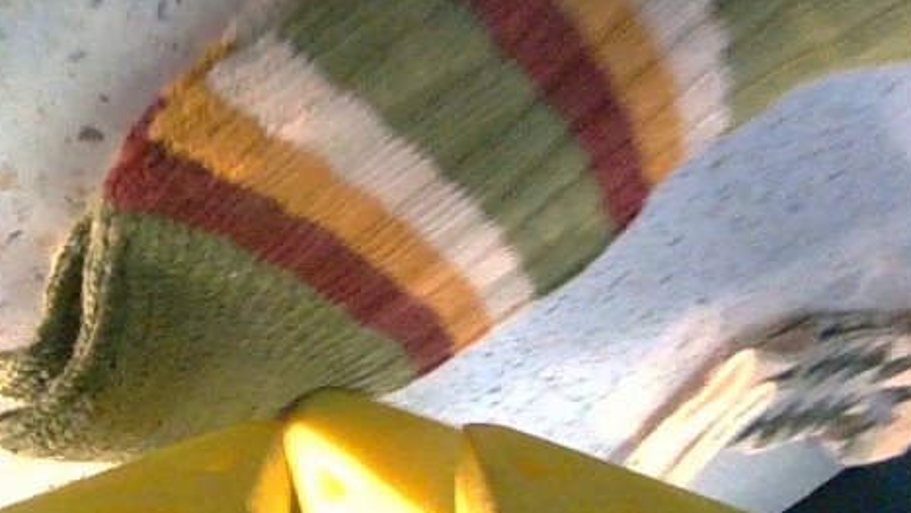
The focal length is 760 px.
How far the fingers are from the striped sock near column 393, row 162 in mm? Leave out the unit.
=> 39
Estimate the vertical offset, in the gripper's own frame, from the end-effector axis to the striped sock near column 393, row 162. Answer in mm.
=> up 28
